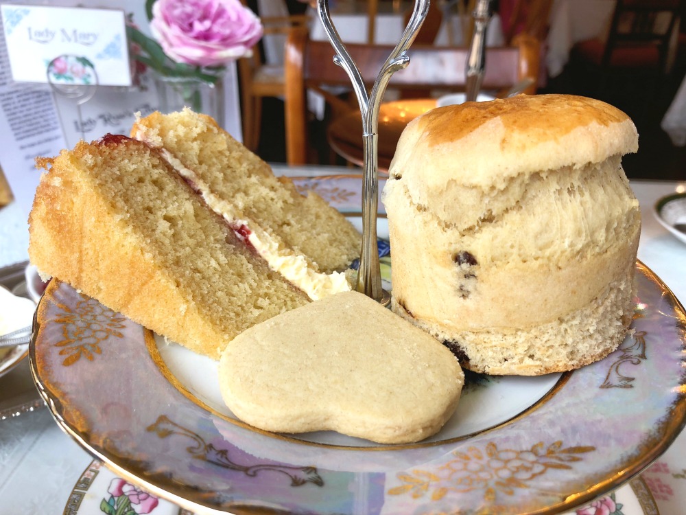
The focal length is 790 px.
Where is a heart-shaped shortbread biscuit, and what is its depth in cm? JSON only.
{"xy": [342, 372], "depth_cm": 22.0}
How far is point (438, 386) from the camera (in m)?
0.218
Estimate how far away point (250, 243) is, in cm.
29.7
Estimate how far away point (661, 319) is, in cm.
25.6
